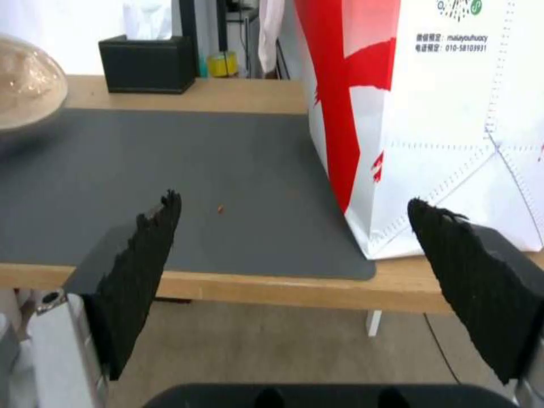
Relative to the camera, point (429, 335) sits at a depth of 127.1 cm.
The range from the camera to point (175, 309) is 138.2 cm.
From the lens, point (484, 341) is about 8.8 cm away.
